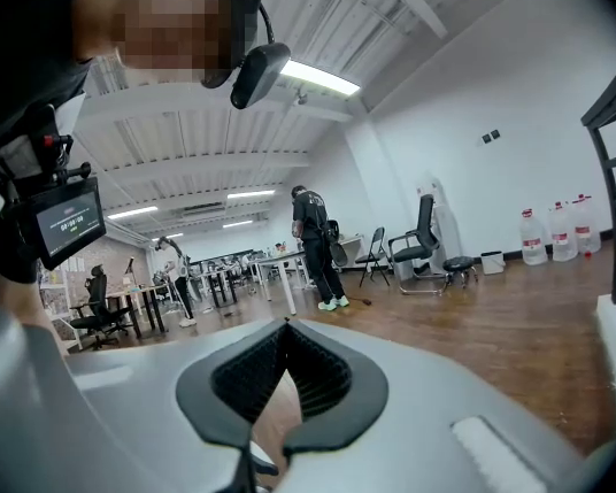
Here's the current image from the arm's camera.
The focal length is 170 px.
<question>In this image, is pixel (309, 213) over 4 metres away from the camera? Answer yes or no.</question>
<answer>No.</answer>
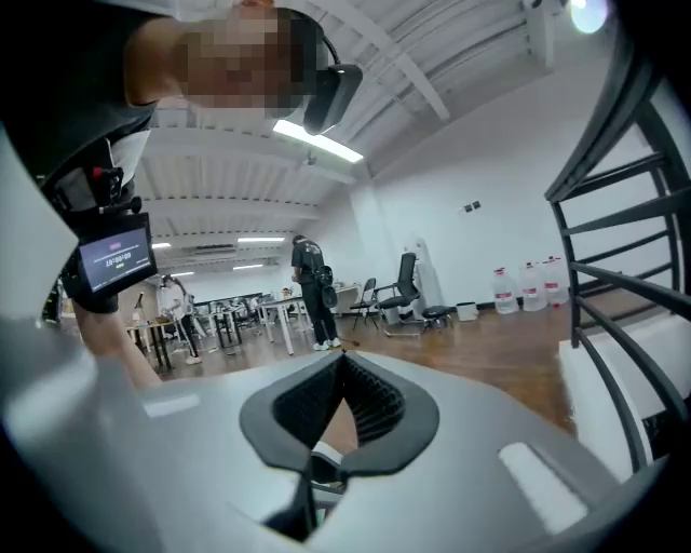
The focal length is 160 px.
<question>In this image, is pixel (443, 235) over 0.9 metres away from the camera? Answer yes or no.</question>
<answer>Yes.</answer>
